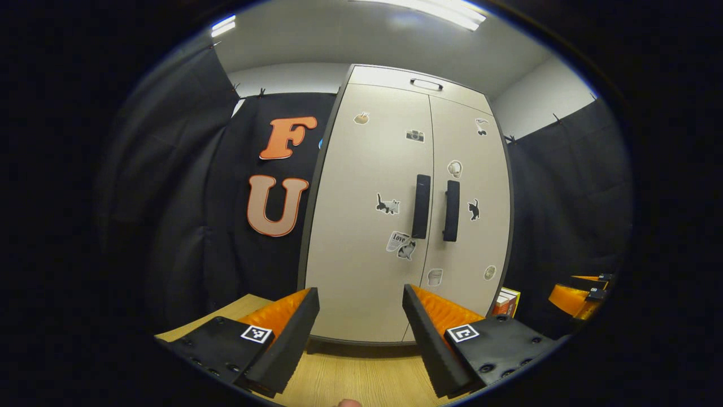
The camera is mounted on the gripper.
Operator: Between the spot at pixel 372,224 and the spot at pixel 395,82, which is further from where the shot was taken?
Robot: The spot at pixel 395,82.
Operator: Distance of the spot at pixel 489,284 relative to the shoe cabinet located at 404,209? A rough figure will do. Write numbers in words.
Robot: Thirty-two centimetres.
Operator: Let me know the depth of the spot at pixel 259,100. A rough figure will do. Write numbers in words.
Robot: Eighty-nine centimetres.
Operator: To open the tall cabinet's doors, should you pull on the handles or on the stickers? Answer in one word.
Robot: Handles
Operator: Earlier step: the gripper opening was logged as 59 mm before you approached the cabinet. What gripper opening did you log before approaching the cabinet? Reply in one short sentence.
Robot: The gripper opening was logged as 59 mm.
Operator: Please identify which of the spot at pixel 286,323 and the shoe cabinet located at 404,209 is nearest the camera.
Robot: The spot at pixel 286,323.
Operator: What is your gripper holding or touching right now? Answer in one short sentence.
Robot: My gripper is open and doesn't appear to be holding anything.
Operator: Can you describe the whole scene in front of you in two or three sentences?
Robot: A tall, pale two-door cabinet with dark handles and a scattering of stickers stands on a wood-look floor. Black fabric hangs on both sides, with large orange-edged letters F and U on the left. My open gripper jaws, with orange inner faces and black-and-white markers, are at the bottom of the view.
